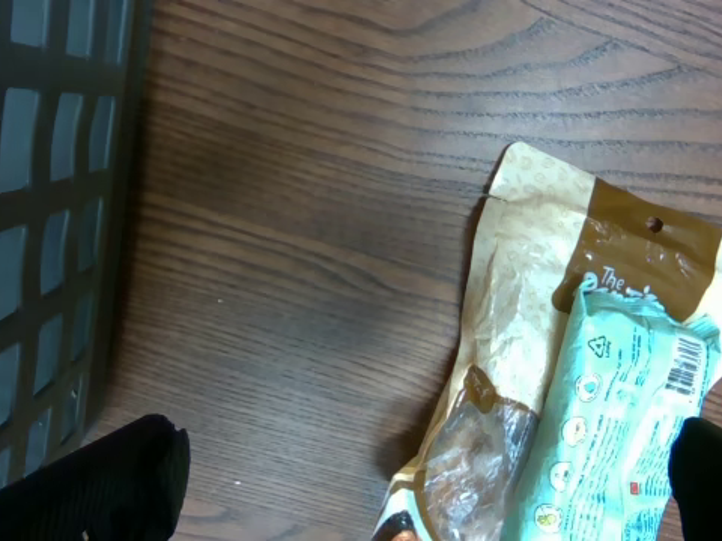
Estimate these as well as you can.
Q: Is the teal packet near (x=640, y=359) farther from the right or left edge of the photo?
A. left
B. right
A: A
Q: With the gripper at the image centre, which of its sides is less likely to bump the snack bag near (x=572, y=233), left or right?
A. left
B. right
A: A
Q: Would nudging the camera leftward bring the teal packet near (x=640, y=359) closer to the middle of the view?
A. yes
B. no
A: B
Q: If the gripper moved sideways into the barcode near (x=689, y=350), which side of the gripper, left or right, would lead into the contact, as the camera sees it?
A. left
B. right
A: B
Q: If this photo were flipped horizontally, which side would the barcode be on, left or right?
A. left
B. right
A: A
